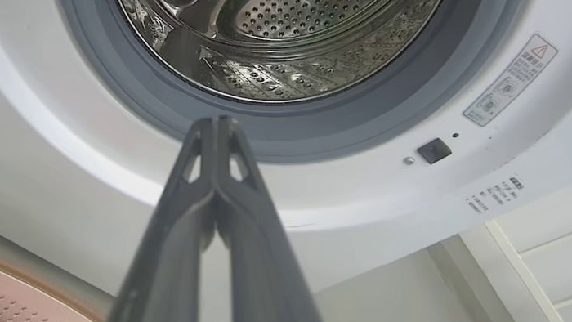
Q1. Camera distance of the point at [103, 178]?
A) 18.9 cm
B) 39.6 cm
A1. B

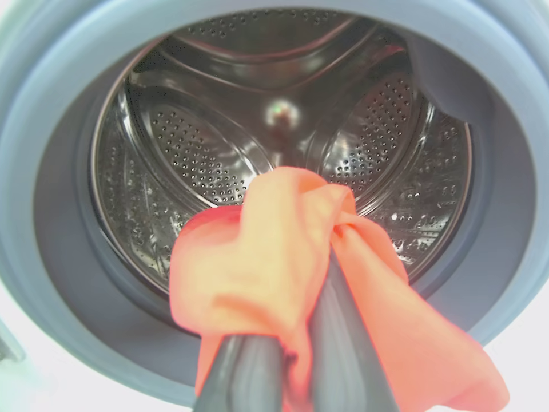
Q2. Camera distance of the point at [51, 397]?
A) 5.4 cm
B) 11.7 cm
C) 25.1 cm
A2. C

